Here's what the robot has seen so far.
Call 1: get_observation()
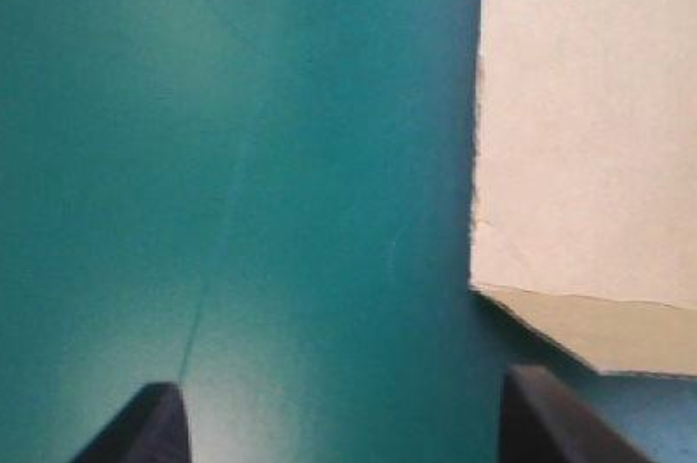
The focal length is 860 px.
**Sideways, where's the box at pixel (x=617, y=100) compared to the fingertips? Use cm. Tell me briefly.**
About 10.8 centimetres to the right.

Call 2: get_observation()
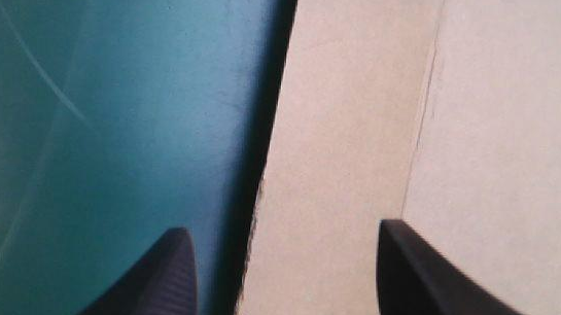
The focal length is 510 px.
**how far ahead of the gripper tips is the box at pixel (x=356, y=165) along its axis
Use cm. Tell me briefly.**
16.6 centimetres from the fingertips.

